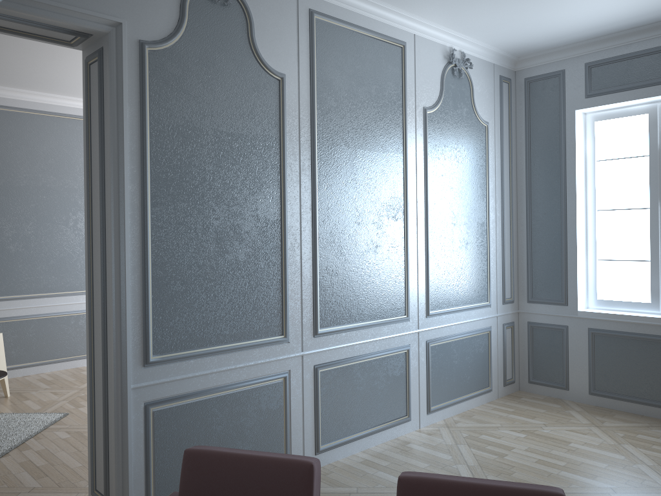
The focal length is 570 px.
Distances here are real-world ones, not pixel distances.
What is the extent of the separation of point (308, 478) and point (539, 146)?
3.70m

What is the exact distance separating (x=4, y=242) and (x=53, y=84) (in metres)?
1.55

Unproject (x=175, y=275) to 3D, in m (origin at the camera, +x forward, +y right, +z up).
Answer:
(2.64, -0.71, -0.17)

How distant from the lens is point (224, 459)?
1792 millimetres

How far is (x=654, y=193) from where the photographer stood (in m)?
4.16

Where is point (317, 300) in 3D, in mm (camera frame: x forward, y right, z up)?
(3214, -74, -352)

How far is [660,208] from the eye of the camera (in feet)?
13.6

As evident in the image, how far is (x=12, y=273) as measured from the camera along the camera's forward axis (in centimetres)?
546

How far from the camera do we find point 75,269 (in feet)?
19.2

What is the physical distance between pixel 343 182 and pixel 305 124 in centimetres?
42

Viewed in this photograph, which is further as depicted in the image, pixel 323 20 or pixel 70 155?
pixel 70 155

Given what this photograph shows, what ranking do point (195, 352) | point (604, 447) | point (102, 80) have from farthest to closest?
1. point (604, 447)
2. point (195, 352)
3. point (102, 80)

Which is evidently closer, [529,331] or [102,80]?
[102,80]

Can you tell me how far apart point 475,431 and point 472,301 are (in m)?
0.97

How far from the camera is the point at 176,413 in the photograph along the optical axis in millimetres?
2634

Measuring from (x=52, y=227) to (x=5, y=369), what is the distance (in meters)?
1.52

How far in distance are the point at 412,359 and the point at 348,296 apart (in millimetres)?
757

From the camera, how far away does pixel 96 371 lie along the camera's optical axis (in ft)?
8.49

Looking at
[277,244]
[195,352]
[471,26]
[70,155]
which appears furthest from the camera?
[70,155]

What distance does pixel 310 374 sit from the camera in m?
3.20

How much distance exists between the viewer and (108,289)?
2475 mm

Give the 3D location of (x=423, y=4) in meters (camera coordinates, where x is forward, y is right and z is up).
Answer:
(3.57, 0.58, 1.46)

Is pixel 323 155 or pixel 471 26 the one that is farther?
pixel 471 26
